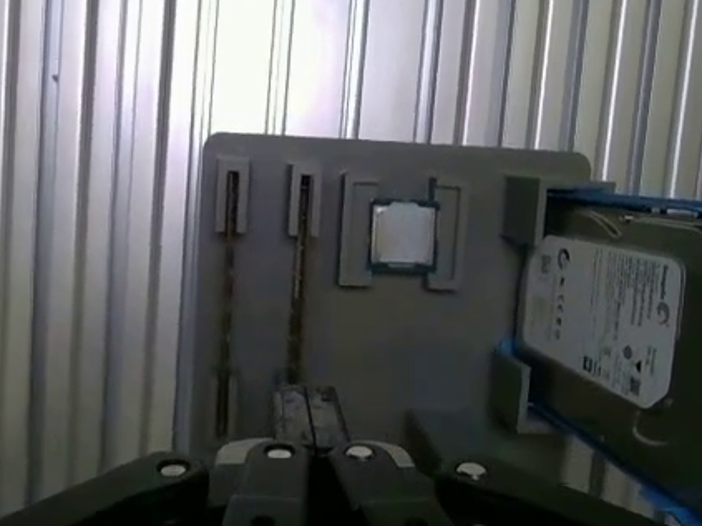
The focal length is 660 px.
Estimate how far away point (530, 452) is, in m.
0.360
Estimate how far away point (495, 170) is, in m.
0.343
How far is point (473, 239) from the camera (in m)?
0.345
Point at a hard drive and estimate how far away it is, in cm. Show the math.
Pixel: (648, 355)
Opposite edges: (641, 478), (664, 211)
Apparent size = √((664 − 641)² + (478 − 211)²) = 268 px
Real size ≈ 10.2 cm
Depth = focal length × real size ÷ apparent size = 660 × 10.2 ÷ 268 = 25.1 cm
